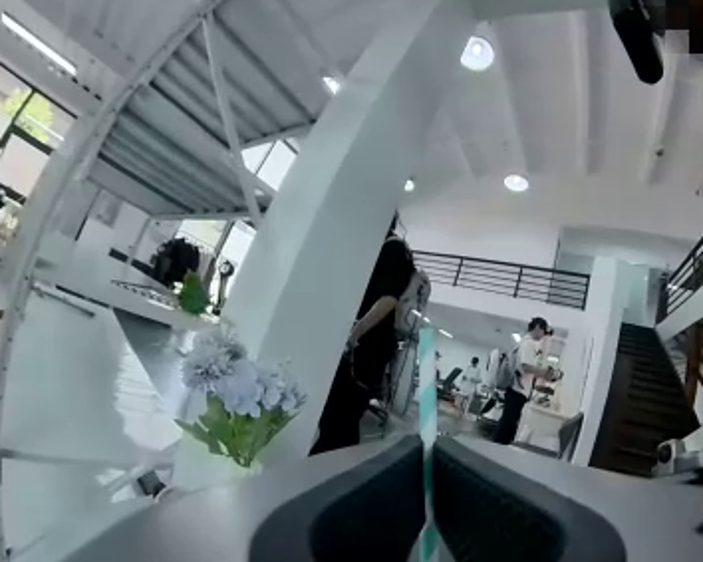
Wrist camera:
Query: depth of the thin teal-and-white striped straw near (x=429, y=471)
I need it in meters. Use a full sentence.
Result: Looking through the camera, the thin teal-and-white striped straw near (x=429, y=471) is about 0.092 m away.
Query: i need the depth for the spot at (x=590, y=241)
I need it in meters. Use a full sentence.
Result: Measured from the camera, the spot at (x=590, y=241) is 4.969 m away.
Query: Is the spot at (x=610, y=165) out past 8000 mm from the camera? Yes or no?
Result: No.
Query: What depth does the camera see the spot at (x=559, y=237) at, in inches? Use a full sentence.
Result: The camera sees the spot at (x=559, y=237) at a depth of 207.8 in.
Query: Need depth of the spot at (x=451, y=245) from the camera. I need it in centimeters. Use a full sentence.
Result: Measured from the camera, the spot at (x=451, y=245) is 678.9 cm away.
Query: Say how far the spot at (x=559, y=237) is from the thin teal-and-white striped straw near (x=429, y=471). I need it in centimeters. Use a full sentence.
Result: A straight line from the spot at (x=559, y=237) to the thin teal-and-white striped straw near (x=429, y=471) would be 679.9 cm long.
